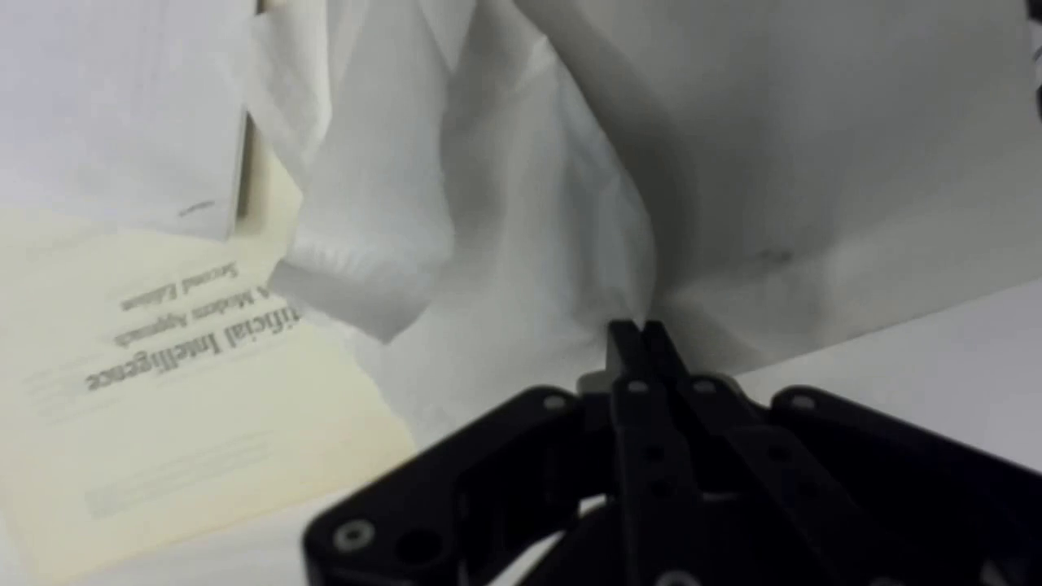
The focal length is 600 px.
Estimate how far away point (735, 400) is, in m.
0.12
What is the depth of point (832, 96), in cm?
18.1
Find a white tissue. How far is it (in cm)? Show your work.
Pixel: (472, 249)
Opposite edges: (291, 249), (600, 130)
Size in the image = sqrt((600 - 291)**2 + (249 - 130)**2) = 331 px
Physical size ~ 8.9 cm
Depth = focal length * physical size / size in the image = 600 * 8.9 / 331 = 16.1 cm
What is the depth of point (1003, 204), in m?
0.19
